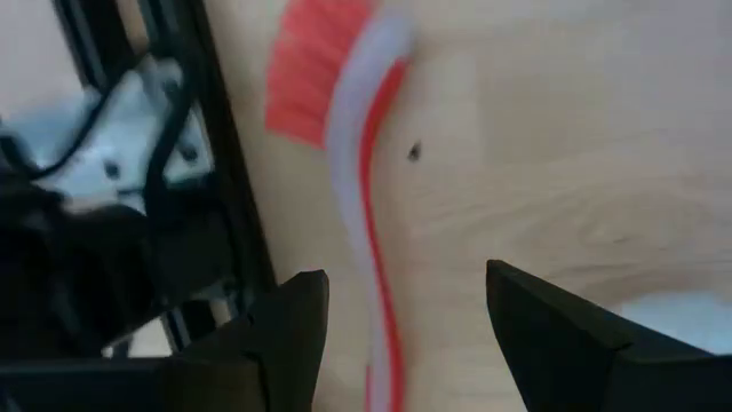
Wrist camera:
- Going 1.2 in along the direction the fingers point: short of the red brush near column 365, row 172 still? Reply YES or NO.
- YES
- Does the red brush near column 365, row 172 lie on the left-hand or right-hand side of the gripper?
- I'd say left.
